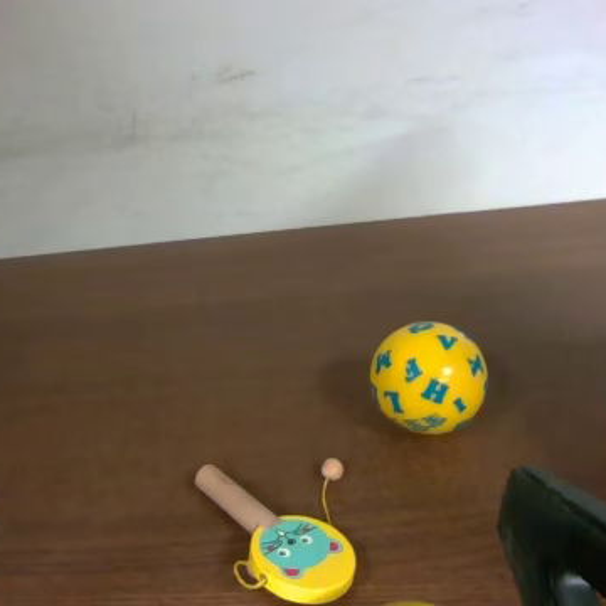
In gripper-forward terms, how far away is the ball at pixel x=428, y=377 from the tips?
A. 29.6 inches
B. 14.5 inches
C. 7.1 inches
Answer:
C.
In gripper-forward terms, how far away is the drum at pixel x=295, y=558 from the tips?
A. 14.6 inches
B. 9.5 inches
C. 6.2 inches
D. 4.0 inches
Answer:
D.
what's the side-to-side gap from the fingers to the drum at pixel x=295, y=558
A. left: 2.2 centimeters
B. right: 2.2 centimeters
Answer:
B.
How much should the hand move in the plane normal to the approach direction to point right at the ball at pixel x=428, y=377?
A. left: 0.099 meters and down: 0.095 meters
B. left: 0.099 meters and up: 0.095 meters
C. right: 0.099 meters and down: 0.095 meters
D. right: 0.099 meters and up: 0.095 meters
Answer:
C.
